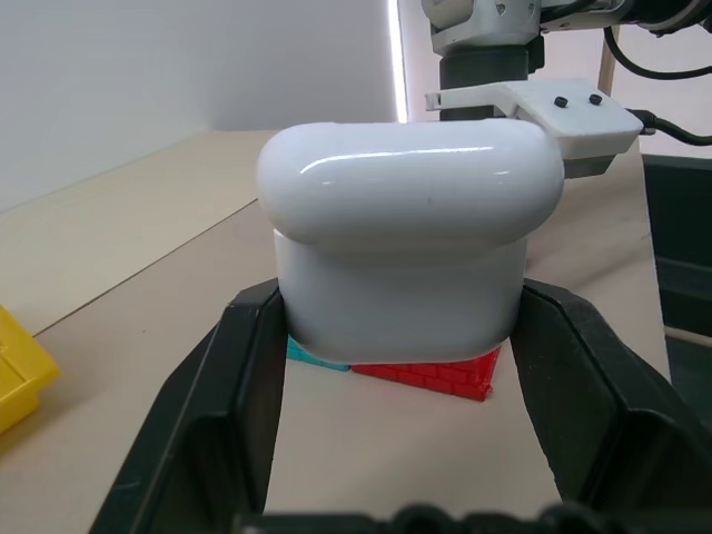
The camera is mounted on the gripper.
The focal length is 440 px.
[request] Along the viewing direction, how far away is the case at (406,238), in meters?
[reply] about 0.073 m
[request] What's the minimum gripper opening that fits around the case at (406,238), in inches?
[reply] about 1.9 in
